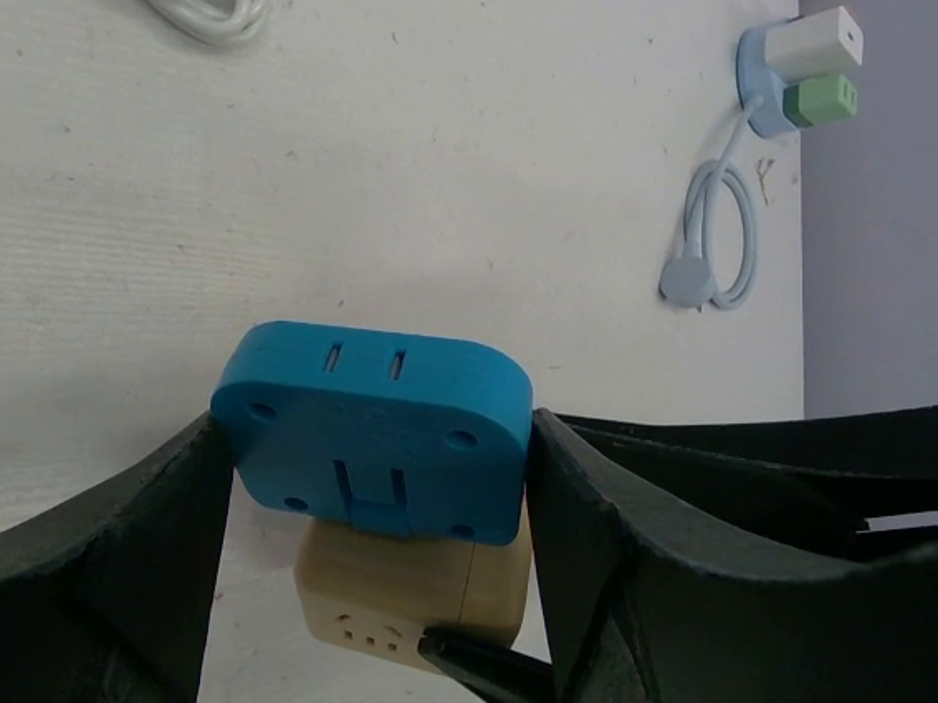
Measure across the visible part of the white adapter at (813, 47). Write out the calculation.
Actual size: about 4.9 cm
Edge pixels: (806, 17), (821, 75)
Size in pixels = sqrt((821 - 806)^2 + (75 - 17)^2) = 60 px
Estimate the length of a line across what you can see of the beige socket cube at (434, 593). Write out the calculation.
Actual size: about 5.6 cm
Edge pixels: (300, 597), (525, 591)
Size in pixels = sqrt((525 - 300)^2 + (597 - 591)^2) = 225 px
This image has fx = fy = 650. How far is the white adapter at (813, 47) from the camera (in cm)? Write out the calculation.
Depth = focal length * actual size / size in pixels = 650 * 4.9 / 60 = 53.1 cm
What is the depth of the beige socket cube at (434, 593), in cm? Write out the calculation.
Depth = focal length * actual size / size in pixels = 650 * 5.6 / 225 = 16.2 cm
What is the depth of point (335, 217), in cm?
29.9
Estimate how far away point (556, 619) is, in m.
0.12
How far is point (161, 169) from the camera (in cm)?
24.9
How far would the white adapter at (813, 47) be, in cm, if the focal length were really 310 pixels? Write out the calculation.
Depth = focal length * actual size / size in pixels = 310 * 4.9 / 60 = 25.3 cm
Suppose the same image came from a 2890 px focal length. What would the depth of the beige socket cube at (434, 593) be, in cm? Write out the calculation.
Depth = focal length * actual size / size in pixels = 2890 * 5.6 / 225 = 71.9 cm
